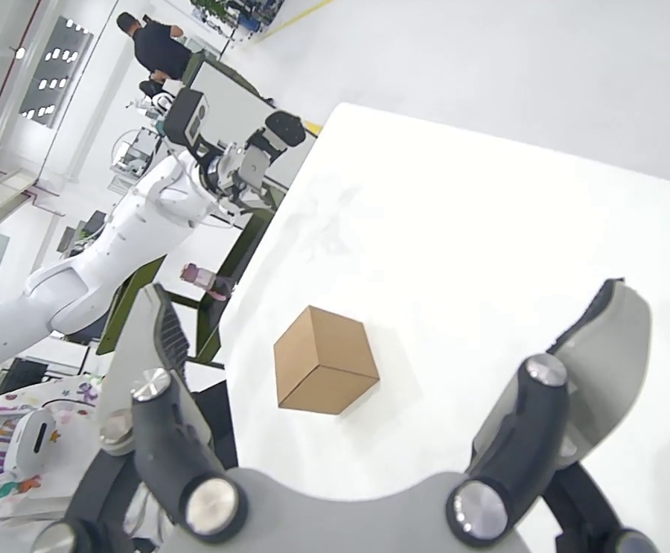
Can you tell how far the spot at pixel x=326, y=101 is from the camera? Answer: 226.1 cm.
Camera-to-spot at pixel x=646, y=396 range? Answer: 19.2 cm.
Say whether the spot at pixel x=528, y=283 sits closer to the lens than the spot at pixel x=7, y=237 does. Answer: Yes.
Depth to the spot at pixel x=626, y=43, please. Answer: 84.0 cm.
